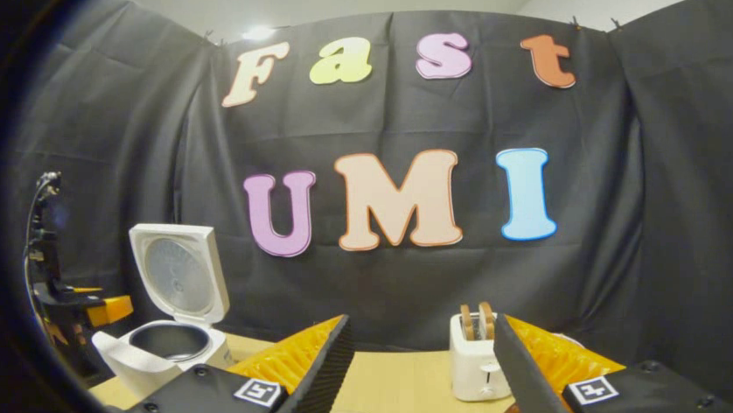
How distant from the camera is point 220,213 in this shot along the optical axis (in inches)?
38.48

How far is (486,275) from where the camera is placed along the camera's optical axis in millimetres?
800

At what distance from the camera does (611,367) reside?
2.26 inches

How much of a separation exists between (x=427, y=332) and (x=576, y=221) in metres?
0.65

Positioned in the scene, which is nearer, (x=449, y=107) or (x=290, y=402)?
(x=290, y=402)

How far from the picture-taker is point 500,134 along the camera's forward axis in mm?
825

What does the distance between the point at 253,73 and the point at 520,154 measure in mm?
1119

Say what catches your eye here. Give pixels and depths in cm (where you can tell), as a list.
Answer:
- cooker (165, 340)
- white toaster (477, 362): 41.4 cm
- wooden table (410, 393): 50.6 cm

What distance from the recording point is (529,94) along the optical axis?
807 mm

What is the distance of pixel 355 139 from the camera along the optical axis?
0.89m

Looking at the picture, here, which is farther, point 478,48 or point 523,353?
point 478,48

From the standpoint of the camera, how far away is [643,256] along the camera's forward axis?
0.62m

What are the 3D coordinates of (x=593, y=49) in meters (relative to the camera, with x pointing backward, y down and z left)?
(-0.750, -0.820, -0.943)

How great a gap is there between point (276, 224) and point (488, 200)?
0.70 meters

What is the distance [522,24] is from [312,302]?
150.6 centimetres

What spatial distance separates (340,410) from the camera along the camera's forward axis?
1.467ft

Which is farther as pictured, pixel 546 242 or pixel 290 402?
pixel 546 242

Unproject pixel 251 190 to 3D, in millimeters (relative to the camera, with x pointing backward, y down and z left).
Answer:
(-966, -65, 422)
